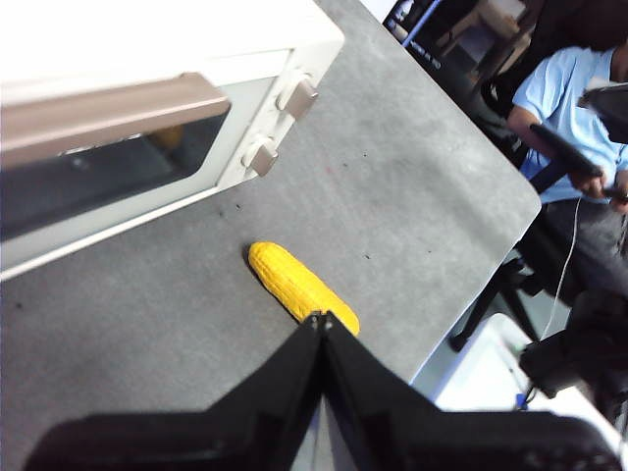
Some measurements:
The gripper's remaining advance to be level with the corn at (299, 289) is 26.8 cm.
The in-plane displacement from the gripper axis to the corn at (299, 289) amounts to 2.1 cm to the left and 12.3 cm down.
